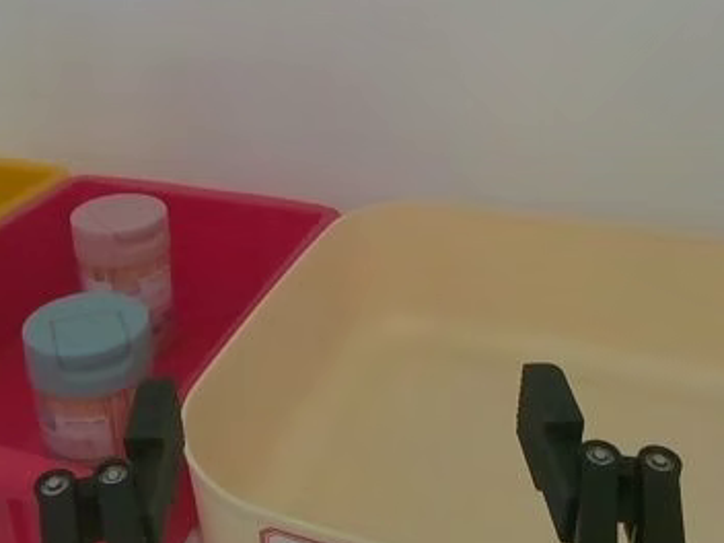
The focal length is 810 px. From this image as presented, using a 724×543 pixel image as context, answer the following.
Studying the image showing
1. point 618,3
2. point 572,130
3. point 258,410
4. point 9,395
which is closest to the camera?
point 258,410

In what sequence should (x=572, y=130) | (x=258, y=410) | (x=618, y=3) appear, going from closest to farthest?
(x=258, y=410) < (x=618, y=3) < (x=572, y=130)

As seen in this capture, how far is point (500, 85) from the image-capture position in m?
0.471

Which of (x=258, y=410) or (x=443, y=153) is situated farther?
(x=443, y=153)

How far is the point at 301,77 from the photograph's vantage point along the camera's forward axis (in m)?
0.501

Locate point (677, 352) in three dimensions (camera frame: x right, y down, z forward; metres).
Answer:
(0.166, 0.042, 0.437)

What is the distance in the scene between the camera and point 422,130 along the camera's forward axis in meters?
0.496

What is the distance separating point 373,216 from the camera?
441 mm

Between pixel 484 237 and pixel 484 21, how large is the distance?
0.406 feet

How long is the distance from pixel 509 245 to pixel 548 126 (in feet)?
0.270

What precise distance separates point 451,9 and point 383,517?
280mm

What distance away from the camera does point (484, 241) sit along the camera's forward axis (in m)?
0.446

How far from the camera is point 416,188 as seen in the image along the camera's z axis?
1.682 ft

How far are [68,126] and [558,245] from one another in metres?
0.349

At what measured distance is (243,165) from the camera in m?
0.538

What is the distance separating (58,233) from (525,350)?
10.88 inches

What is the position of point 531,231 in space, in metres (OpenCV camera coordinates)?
(0.091, -0.022, 0.438)

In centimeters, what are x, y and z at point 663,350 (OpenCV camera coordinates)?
(15.9, 4.1, 43.8)

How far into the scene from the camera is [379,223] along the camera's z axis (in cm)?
44.4

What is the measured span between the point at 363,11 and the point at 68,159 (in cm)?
24.6

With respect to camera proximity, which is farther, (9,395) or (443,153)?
(443,153)

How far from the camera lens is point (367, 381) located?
1.398 ft

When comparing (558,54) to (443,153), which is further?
(443,153)
